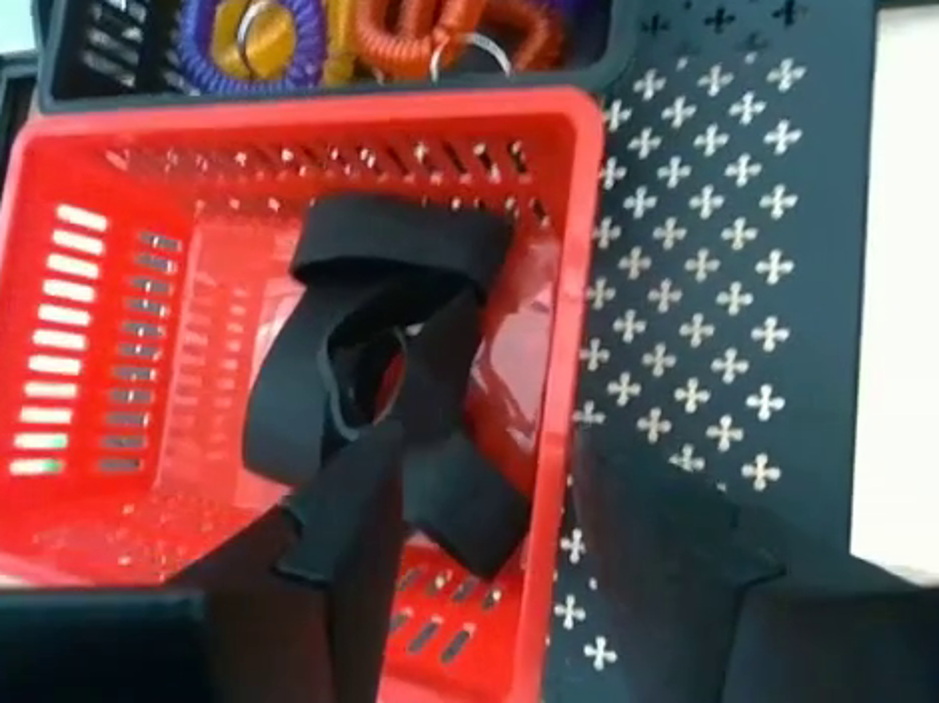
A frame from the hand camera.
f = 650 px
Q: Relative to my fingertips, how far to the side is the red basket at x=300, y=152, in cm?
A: left by 4.2
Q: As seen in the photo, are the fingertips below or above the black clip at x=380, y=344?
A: Below
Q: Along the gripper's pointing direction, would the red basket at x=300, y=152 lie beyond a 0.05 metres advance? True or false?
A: True
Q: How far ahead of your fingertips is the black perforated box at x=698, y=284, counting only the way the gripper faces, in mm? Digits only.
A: 59
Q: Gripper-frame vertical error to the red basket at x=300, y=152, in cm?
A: up by 4.3
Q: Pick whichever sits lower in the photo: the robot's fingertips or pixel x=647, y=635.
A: Pixel x=647, y=635
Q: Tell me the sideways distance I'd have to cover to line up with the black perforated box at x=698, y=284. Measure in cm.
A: right by 5.5
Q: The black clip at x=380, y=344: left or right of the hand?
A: left
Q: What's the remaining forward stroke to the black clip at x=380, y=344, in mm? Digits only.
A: 60
